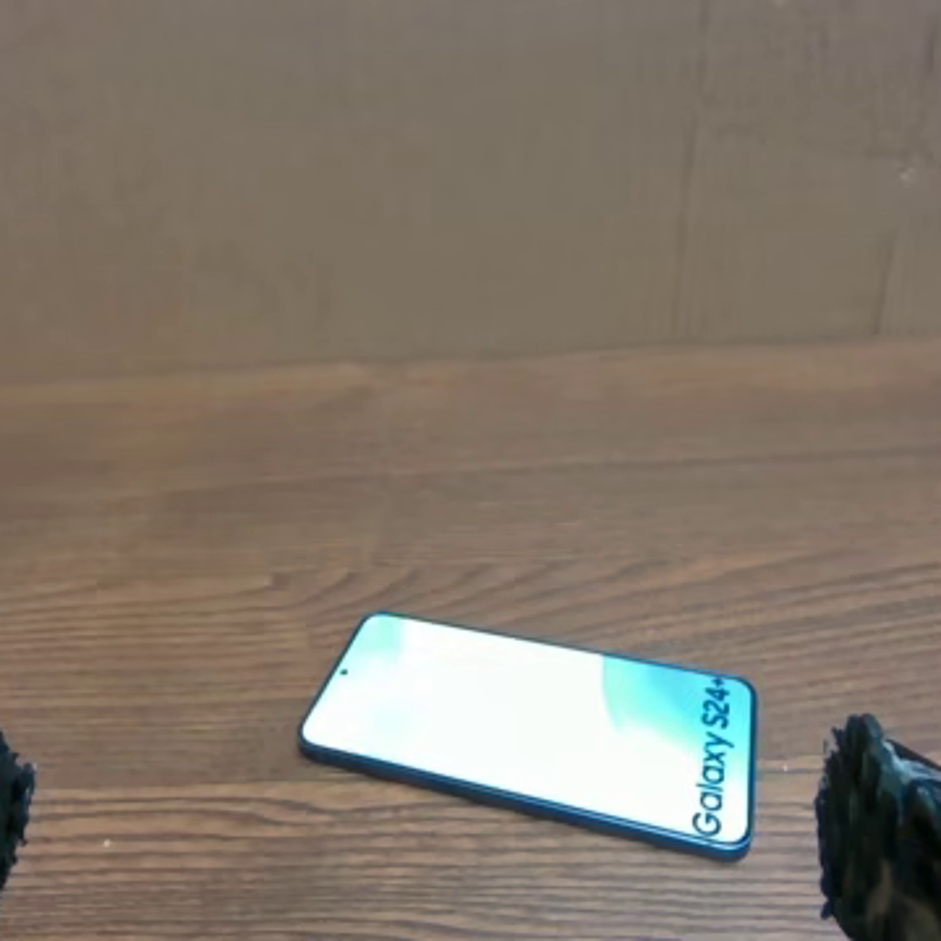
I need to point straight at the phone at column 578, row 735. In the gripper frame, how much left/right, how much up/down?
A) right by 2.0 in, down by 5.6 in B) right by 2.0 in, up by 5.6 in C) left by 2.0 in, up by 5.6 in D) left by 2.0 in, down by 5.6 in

A) right by 2.0 in, down by 5.6 in

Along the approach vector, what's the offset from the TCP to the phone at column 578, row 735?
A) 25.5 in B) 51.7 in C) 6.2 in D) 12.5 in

C) 6.2 in

